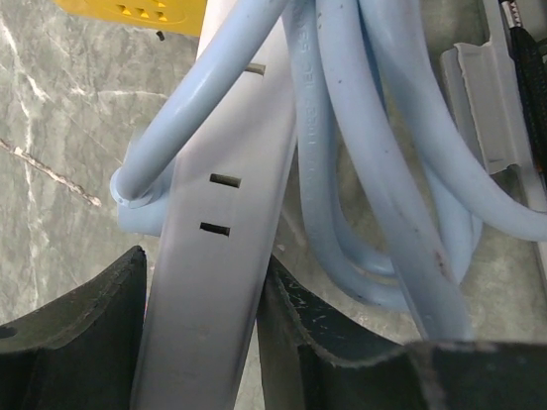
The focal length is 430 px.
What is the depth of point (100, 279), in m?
0.112
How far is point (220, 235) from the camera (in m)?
0.112
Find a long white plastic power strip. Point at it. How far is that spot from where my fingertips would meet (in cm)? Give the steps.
Where the fingertips would meet: pixel (203, 259), depth ≈ 14.9 cm
Long white plastic power strip: pixel (235, 158), depth ≈ 11.0 cm
Ahead = object depth - fingertip depth = 11.0 - 14.9 = -3.9 cm
Right of the fingertips ≈ 1.0 cm
Down from the fingertips ≈ -3.0 cm
Straight-line distance = √(ahead² + right² + down²) = √((-3.9)² + 1.0² + (-3.0)²) = 5.0 cm
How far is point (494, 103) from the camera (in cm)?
13.8
